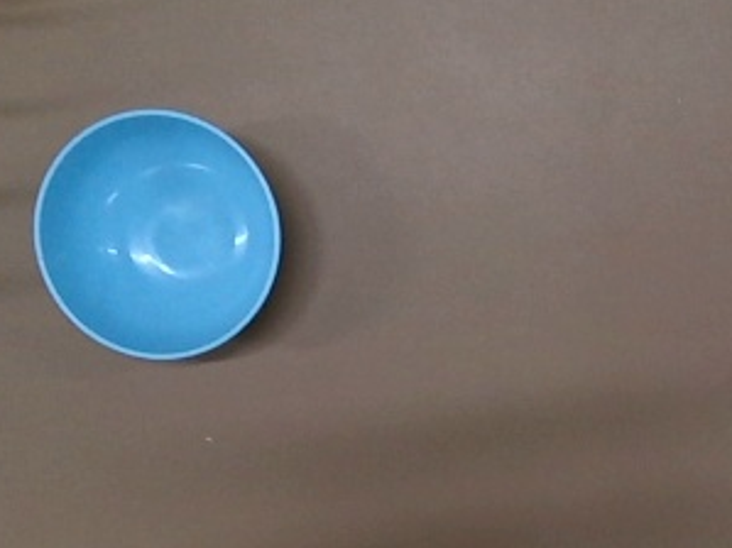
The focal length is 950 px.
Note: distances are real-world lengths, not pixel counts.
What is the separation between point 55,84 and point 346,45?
0.174 m

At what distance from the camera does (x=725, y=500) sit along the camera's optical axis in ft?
1.762

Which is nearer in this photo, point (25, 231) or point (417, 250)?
point (417, 250)

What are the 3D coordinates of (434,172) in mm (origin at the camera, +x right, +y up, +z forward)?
(41, 59, 558)

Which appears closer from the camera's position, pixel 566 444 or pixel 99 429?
pixel 566 444

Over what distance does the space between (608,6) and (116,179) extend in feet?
0.970

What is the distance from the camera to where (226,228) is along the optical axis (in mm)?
568

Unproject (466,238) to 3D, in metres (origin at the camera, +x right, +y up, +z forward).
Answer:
(0.060, 0.020, 0.556)

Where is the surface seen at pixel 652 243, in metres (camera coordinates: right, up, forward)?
(0.167, 0.018, 0.540)

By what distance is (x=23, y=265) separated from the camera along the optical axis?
0.598 meters

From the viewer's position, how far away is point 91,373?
59.5 centimetres

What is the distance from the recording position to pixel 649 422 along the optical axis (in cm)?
54.3

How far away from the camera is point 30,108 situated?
23.35 inches

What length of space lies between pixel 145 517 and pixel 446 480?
187 millimetres

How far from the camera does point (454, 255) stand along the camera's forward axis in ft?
1.831

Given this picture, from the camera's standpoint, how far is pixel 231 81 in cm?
57.4

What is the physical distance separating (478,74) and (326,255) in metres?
0.137

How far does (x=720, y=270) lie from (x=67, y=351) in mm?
393

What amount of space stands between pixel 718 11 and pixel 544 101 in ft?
0.363

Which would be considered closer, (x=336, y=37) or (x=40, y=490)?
(x=336, y=37)

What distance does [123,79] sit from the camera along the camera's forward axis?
1.915ft
